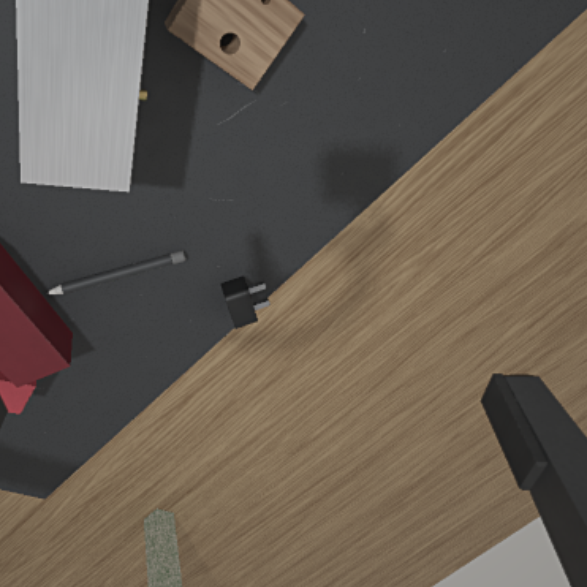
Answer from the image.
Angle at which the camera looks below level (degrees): 46°
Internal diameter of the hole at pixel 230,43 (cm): 1.4cm
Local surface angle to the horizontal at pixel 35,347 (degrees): 0°
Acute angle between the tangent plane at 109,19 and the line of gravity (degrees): 90°
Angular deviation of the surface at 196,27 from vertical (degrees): 90°
